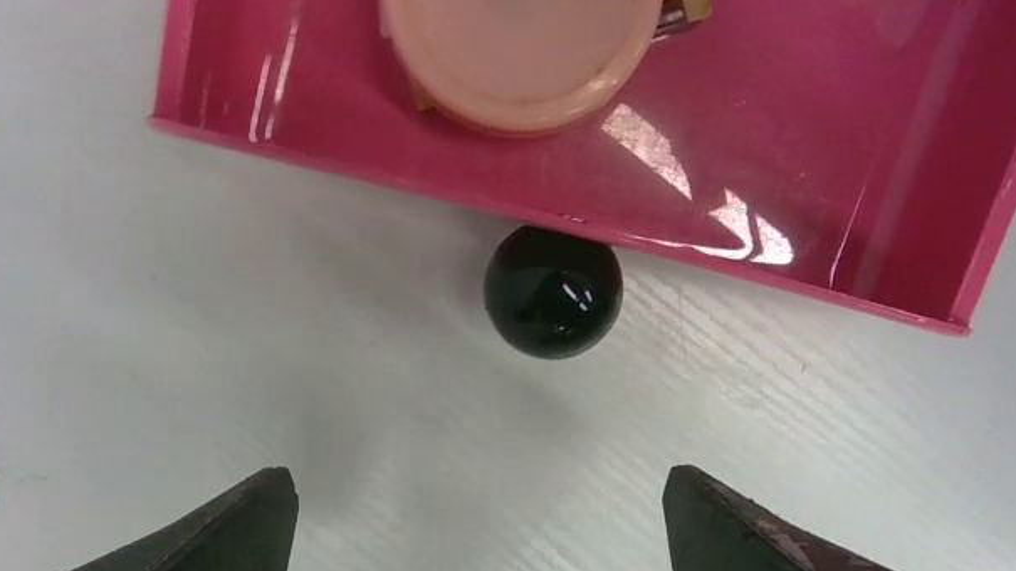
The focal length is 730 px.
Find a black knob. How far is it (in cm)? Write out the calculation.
Pixel: (553, 271)
Edge pixels: (486, 278), (616, 312)
Apparent size = √((616 - 486)² + (312 - 278)²) = 134 px
Physical size ≈ 2.8 cm
Depth = focal length × physical size / apparent size = 730 × 2.8 / 134 = 15.3 cm
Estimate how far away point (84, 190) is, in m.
0.176
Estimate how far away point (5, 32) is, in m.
0.169
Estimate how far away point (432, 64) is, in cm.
14.0
